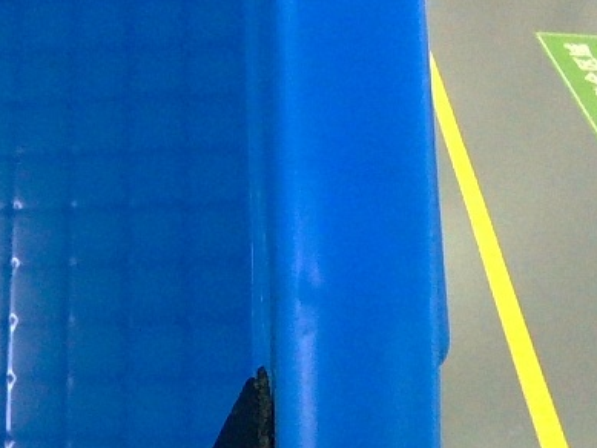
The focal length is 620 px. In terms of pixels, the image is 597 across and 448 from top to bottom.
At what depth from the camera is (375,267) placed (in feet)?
0.218

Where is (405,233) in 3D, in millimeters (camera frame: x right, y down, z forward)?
(11, 1, 67)

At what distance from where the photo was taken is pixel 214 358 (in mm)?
217

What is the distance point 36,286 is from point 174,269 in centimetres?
5.0

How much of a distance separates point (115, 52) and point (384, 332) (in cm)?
19.4

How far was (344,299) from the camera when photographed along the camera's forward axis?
66mm

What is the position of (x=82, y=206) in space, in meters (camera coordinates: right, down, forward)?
(-0.079, -0.006, 0.219)

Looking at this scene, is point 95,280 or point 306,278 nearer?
point 306,278

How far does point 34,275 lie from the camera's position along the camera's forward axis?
0.700 ft

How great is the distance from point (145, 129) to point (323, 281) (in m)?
0.174

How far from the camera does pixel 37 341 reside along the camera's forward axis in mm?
208

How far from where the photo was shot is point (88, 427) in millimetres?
203

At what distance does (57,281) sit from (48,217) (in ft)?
0.080

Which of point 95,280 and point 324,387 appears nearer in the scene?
point 324,387

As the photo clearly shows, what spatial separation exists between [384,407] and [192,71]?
0.189 meters

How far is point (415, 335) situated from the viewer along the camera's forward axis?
0.066 m

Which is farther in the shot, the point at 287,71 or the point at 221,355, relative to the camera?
the point at 221,355

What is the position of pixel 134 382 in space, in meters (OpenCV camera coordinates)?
(-0.057, 0.055, 0.207)

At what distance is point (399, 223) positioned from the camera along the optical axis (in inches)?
2.64

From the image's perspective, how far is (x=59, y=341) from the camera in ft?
0.683
